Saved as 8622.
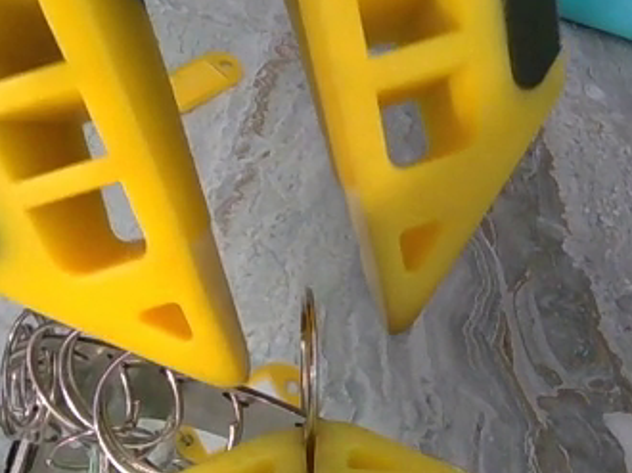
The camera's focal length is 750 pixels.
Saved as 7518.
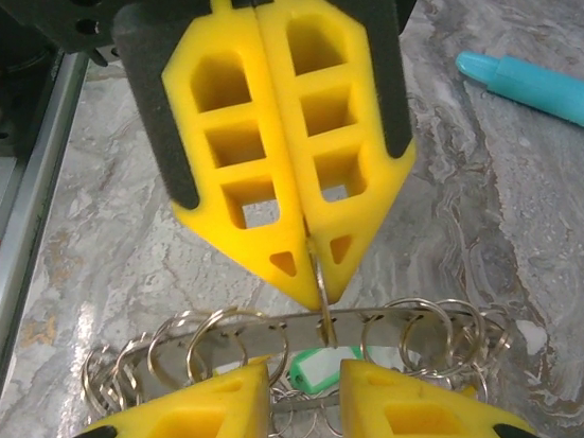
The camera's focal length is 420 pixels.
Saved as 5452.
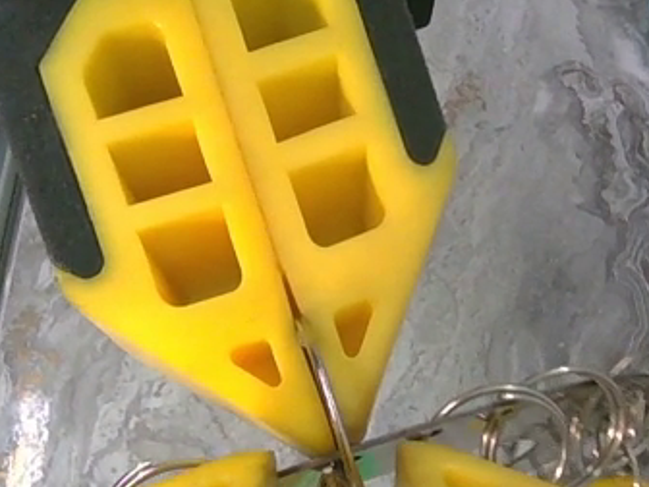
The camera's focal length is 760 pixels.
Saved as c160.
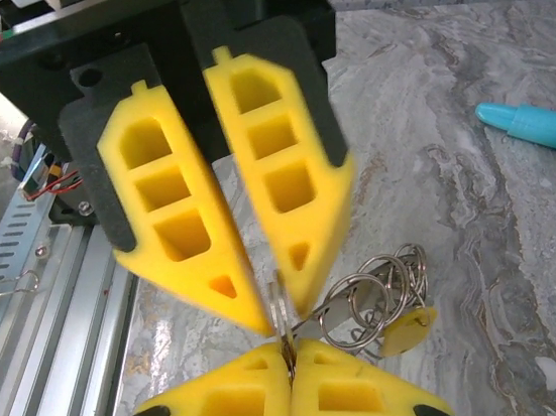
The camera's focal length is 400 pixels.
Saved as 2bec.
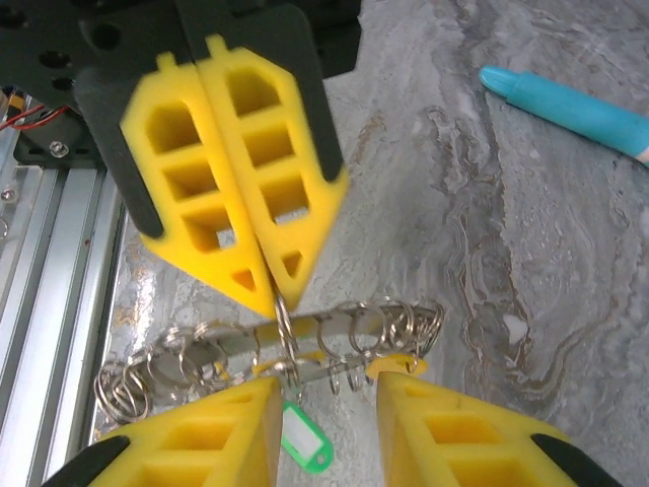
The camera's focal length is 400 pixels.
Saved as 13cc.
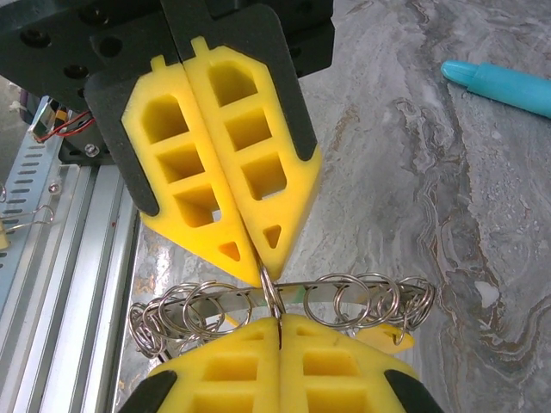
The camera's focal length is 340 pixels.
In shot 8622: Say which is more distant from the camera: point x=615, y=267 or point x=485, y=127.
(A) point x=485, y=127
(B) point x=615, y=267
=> B
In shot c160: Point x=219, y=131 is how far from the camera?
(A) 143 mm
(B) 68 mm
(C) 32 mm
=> A
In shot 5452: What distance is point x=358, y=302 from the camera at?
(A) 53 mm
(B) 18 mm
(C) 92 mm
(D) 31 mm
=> C
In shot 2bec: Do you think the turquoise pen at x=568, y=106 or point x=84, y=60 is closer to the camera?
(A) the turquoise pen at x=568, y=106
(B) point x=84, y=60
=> B
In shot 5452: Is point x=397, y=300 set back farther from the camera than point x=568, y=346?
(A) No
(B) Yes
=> A
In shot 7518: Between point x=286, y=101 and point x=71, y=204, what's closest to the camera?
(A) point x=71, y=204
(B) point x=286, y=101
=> B
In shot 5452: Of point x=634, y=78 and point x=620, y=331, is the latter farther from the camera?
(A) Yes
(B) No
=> B
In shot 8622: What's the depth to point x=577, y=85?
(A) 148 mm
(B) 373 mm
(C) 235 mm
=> B
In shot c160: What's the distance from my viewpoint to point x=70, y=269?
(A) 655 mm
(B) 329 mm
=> B
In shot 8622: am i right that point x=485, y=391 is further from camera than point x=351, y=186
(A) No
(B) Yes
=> B
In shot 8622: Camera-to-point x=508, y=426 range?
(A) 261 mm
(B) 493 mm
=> A
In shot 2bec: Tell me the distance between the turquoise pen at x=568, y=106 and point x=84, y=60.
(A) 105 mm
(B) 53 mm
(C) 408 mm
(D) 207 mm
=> C
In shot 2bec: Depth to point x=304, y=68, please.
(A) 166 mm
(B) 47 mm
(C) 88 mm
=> C
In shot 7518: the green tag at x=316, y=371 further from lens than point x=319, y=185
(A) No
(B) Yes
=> B
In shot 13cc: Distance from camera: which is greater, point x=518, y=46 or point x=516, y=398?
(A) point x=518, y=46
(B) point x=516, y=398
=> A
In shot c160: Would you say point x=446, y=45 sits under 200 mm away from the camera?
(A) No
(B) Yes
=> A
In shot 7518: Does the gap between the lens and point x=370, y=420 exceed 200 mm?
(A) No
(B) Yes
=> A
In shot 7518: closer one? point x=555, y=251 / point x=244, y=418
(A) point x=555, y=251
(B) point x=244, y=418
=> B
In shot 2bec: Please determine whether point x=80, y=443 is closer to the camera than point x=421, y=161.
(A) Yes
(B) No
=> A
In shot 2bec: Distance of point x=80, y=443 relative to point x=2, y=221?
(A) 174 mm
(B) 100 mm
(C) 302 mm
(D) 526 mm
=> A
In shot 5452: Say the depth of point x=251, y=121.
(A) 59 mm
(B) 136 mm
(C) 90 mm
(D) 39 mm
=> C
